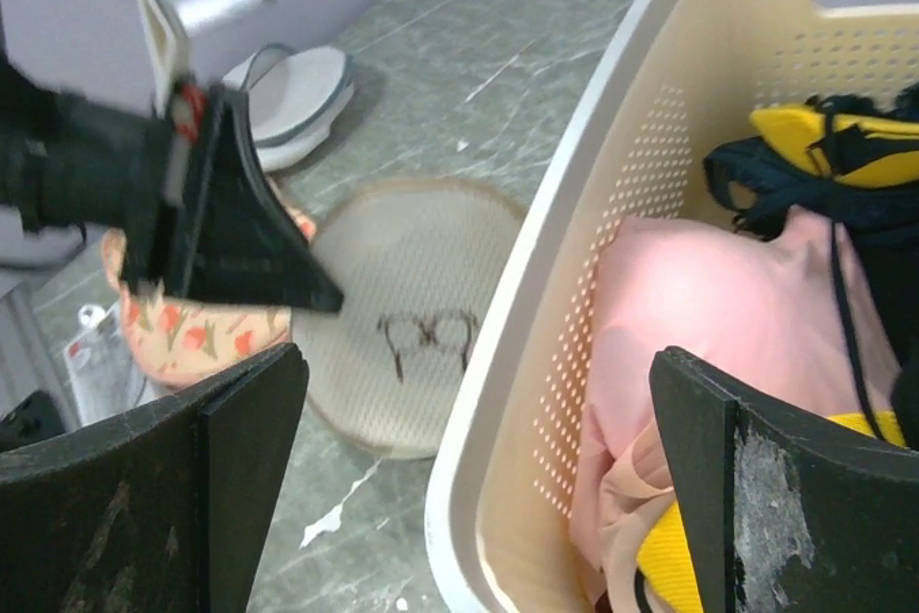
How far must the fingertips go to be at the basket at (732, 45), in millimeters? 308 millimeters.
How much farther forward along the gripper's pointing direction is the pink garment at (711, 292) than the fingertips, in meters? Still 0.085 meters.
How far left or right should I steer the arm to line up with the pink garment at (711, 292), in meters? Close to 0.100 meters right.
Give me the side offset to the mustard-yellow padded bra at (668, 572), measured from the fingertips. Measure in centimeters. For the mustard-yellow padded bra at (668, 572): 7.7 centimeters right.
